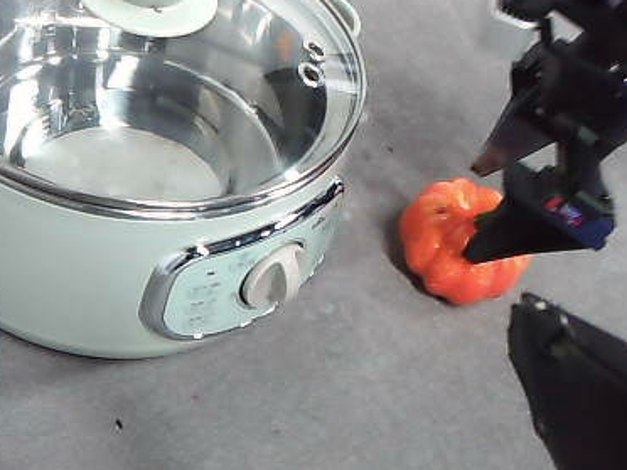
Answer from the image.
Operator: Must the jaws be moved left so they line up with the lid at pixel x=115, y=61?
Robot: yes
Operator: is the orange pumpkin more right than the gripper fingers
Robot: yes
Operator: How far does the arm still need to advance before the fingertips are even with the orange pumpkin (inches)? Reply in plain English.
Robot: 12.8 inches or so.
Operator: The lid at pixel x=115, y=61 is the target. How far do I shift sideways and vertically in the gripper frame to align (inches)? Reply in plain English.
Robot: Move the gripper 3.6 inches left and 1.5 inches down.
